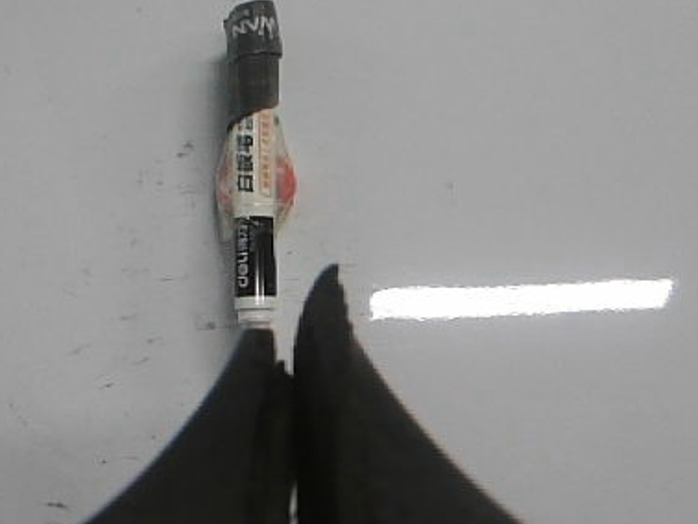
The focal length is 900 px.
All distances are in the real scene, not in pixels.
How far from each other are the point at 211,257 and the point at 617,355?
0.153 metres

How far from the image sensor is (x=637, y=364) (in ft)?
1.113

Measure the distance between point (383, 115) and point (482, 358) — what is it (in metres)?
0.098

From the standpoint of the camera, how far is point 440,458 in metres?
0.093

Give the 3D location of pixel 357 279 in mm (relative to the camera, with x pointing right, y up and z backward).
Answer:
(3, -6, -340)

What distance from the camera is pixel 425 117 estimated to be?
13.62 inches

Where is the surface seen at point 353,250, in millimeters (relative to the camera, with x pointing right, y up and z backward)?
(2, 5, -341)

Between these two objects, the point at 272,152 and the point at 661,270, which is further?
the point at 661,270

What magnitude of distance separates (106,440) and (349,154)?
0.138m

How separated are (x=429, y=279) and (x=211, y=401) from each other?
9.37 inches

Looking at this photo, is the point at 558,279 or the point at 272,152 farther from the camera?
the point at 558,279

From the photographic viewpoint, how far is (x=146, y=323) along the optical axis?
33.4 cm

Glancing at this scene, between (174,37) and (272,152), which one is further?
(174,37)

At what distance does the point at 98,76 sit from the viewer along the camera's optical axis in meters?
0.342

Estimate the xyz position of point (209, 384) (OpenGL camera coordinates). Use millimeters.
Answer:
(-51, -45, -333)

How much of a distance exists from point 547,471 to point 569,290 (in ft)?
0.213

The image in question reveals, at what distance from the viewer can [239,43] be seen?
31.8cm

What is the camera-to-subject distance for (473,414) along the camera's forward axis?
1.099 ft

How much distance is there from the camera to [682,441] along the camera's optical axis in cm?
33.7

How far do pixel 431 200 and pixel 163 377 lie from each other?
0.391 ft

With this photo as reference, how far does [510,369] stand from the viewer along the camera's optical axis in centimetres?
33.7
